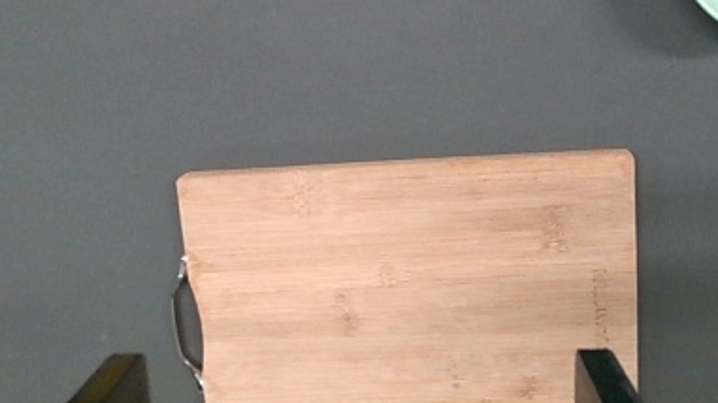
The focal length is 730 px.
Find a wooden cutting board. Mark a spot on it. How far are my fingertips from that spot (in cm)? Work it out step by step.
Where the fingertips would meet: at (365, 399), depth ~ 16.4 cm
Wooden cutting board: at (398, 311), depth ~ 54.3 cm
Forward = object depth - fingertip depth = 54.3 - 16.4 = 37.9 cm
Right of the fingertips ~ 0.1 cm
Down from the fingertips ~ 7.8 cm
Total distance = sqrt(forward**2 + right**2 + down**2) = sqrt(37.9**2 + 0.1**2 + 7.8**2) = 38.7 cm
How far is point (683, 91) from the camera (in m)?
0.514
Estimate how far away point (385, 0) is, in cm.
51.7
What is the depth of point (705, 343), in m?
0.543
